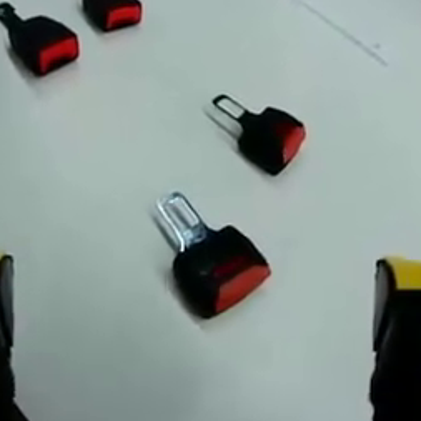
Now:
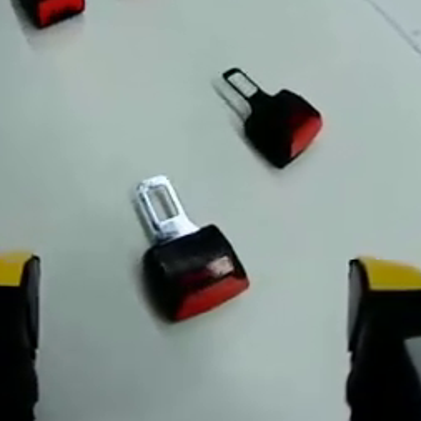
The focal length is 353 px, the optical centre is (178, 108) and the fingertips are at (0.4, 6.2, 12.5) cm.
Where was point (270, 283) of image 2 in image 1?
[287, 273]
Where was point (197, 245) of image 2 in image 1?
[221, 246]
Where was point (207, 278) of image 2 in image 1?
[235, 273]
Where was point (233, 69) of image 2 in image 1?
[221, 95]
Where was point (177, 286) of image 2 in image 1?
[210, 285]
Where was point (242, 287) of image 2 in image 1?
[265, 275]
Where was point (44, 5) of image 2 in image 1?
[43, 54]
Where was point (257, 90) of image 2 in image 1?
[244, 111]
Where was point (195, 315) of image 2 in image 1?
[227, 308]
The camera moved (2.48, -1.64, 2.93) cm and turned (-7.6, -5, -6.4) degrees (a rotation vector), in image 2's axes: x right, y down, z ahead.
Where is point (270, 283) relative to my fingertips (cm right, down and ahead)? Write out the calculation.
In image 1: (287, 273)
Lens distortion: large, but it mostly cancels out here
Corrected for the turn = (287, 273) rotated by (7.6, 5, 6.4) degrees = (299, 235)
Shift in y = 235 − 283 = -48 px
Pixels from centre = 235 − 108 = 127 px
Depth = (focal length × move down − pixels from centre × move ahead) / shift = (353 × (-1.64) − 127 × 2.93) / (-48) = (-578.92 − 372.11) / (-48) = -951.03 / (-48) = 19.8 cm
Right of the camera ≈ 5.8 cm
Down from the camera ≈ 11.0 cm
Offset = (right, down, depth) − fingertips = (5.8, 11.0, 19.8) − (0.4, 6.2, 12.5) = (5.4, 4.8, 7.3) cm
Would closing now pinch that exact spot? no
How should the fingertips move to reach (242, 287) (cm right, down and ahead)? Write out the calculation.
In image 1: (265, 275)
Lens distortion: large, but it mostly cancels out here
Corrected for the turn = (265, 275) rotated by (7.6, 5, 6.4) degrees = (277, 234)
Shift in y = 234 − 287 = -53 px
Pixels from centre = 234 − 108 = 126 px
Depth = (focal length × move down − pixels from centre × move ahead) / shift = (353 × (-1.64) − 126 × 2.93) / (-53) = (-578.92 − 369.18) / (-53) = -948.1 / (-53) = 17.9 cm
Right of the camera ≈ 3.6 cm
Down from the camera ≈ 10.0 cm
Offset = (right, down, depth) − fingertips = (3.6, 10.0, 17.9) − (0.4, 6.2, 12.5) = (3.2, 3.8, 5.4) cm
Would closing now pinch that exact spot? no
